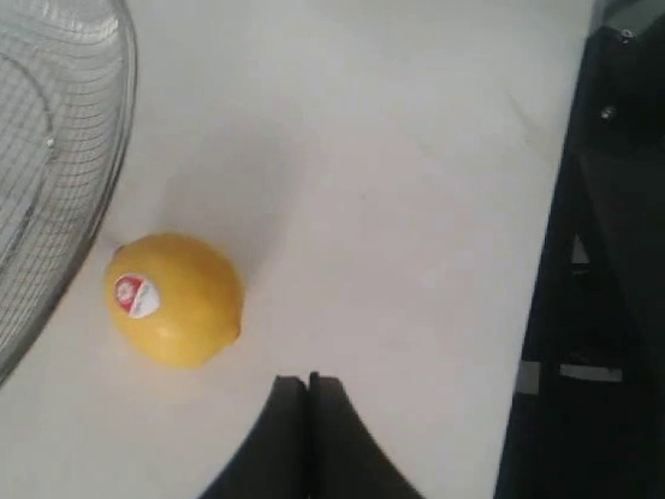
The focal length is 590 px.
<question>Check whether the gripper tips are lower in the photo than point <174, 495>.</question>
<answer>No.</answer>
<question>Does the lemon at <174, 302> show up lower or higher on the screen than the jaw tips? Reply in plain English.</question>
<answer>The lemon at <174, 302> is higher in the camera image.</answer>
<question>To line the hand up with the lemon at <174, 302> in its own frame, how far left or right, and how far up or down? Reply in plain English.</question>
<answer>Shift 5.3 cm to the left and 2.9 cm down.</answer>
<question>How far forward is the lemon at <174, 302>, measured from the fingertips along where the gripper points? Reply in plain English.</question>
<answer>The lemon at <174, 302>: 12.2 cm.</answer>
